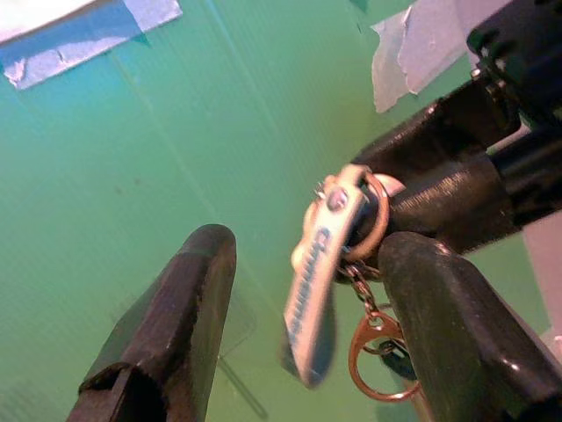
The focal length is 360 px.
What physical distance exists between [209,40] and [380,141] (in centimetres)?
9.9

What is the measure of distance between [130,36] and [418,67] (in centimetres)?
17.3

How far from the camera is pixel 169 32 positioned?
6.54 inches

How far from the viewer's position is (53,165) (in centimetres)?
15.4

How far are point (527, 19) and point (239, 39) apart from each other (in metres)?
0.13

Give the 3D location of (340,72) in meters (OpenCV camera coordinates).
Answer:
(0.033, -0.081, 0.206)

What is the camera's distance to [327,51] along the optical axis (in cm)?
20.1

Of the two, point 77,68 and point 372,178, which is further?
point 77,68

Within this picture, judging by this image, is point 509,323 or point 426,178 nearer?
point 509,323

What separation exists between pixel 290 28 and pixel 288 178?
80 millimetres

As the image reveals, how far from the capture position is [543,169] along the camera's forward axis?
93mm

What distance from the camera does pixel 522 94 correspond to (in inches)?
3.59

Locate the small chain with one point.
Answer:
[360, 285]

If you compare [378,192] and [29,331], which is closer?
[378,192]

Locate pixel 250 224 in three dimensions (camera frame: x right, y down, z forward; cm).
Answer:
(-1.7, 0.7, 19.4)

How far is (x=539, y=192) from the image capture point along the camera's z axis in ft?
0.31

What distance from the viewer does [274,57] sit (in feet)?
0.62

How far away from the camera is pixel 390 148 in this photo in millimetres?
137
